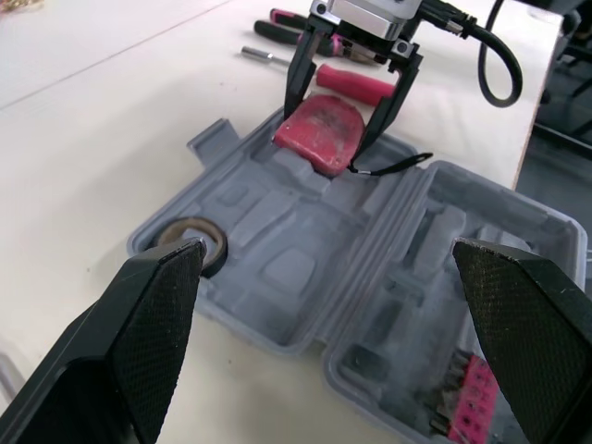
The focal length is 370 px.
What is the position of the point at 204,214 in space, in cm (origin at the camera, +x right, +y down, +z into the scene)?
(-6.0, -0.4, 24.1)

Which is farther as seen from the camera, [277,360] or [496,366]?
[277,360]

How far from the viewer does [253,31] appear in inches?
16.85

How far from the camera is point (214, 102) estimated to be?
0.333 m

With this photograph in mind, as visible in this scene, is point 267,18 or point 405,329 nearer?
point 405,329

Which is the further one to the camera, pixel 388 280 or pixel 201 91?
pixel 201 91

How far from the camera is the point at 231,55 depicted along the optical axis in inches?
15.31

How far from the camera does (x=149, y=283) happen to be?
2.67 inches

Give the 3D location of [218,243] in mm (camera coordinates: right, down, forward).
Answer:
(-47, 14, 223)

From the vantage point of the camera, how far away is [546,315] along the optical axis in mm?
65

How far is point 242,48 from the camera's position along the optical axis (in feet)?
1.283

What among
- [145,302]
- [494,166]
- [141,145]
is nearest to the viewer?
[145,302]

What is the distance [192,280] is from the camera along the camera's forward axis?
0.092 m

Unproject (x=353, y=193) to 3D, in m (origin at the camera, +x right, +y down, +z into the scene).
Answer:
(0.043, -0.020, 0.271)

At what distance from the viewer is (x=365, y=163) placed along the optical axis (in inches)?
11.63

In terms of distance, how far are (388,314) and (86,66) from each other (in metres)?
0.353

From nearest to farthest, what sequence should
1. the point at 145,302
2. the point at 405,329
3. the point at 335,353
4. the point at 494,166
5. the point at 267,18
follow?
the point at 145,302, the point at 335,353, the point at 405,329, the point at 494,166, the point at 267,18

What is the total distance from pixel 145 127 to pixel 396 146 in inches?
8.15

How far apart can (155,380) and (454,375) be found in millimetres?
180

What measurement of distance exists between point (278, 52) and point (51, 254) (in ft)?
1.013

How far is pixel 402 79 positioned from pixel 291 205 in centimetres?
11.6

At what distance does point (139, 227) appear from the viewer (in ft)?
0.714

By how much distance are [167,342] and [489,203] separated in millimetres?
271
